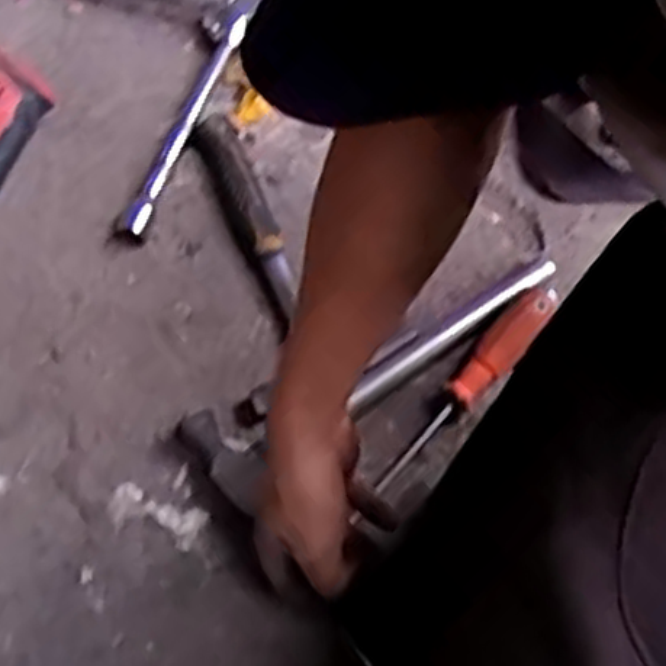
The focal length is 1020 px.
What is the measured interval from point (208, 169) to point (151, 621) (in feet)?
1.249

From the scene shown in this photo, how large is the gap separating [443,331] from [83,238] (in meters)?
0.320

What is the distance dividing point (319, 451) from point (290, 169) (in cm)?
38.3

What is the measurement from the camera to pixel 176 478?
0.782 m

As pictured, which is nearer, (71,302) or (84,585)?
(84,585)

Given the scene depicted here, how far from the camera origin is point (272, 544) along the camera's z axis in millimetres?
646

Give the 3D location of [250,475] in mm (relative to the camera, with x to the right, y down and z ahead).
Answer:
(-61, 100, 756)

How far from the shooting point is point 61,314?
845 mm

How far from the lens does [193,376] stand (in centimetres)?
81.6

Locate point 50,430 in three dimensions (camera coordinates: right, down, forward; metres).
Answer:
(-0.220, 0.073, 0.797)

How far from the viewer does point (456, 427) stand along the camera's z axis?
31.08 inches

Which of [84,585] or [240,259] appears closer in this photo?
[84,585]

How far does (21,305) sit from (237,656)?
1.093ft

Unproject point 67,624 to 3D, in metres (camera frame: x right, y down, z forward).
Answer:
(-0.186, 0.200, 0.738)

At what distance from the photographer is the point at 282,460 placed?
1.949 feet

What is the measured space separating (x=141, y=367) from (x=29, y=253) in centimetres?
15.5

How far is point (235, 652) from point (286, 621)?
3.9 centimetres

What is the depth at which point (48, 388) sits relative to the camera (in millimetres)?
815

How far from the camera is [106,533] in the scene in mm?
763

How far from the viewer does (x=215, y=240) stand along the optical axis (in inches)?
34.46
